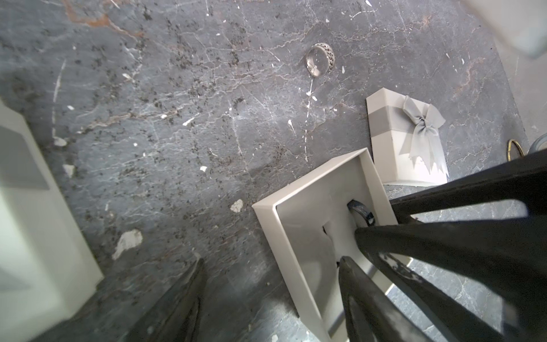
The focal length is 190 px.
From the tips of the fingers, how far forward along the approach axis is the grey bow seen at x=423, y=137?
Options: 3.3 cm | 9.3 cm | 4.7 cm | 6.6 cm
9.3 cm
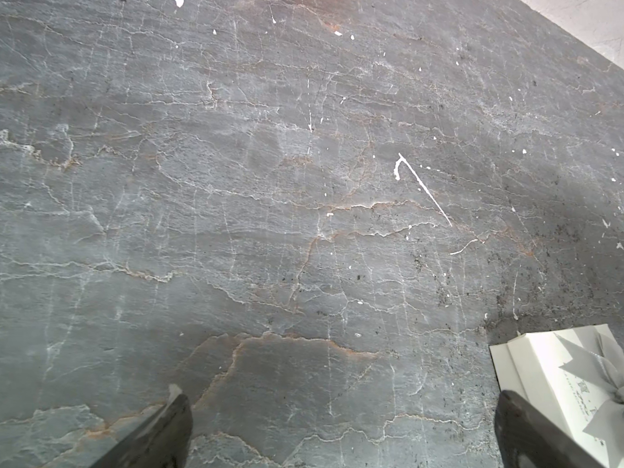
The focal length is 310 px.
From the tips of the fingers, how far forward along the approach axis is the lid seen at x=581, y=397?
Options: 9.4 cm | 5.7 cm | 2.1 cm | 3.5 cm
5.7 cm
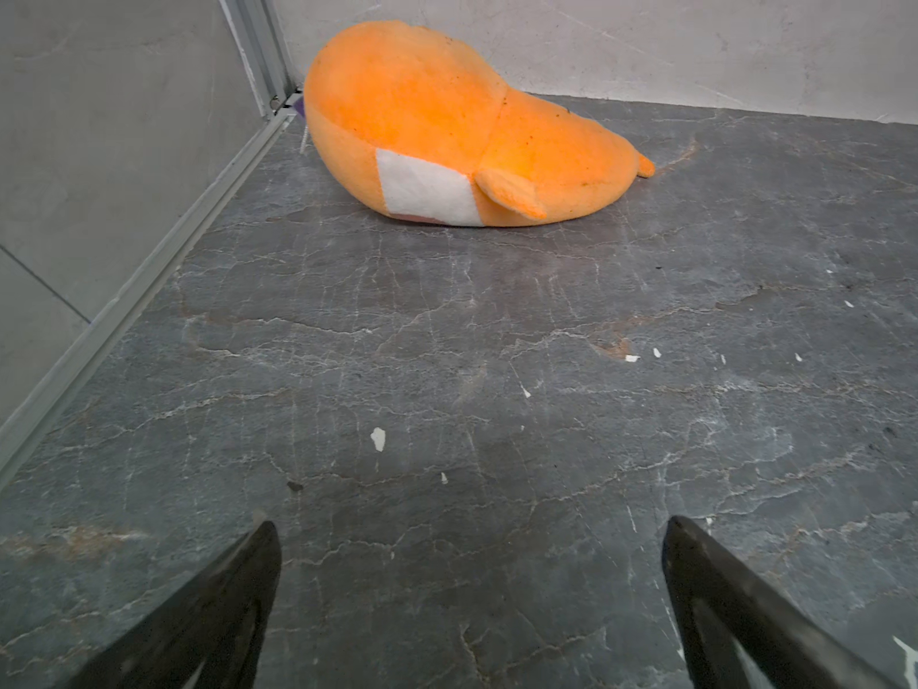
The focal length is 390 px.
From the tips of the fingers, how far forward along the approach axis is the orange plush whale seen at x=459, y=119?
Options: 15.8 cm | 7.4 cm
15.8 cm
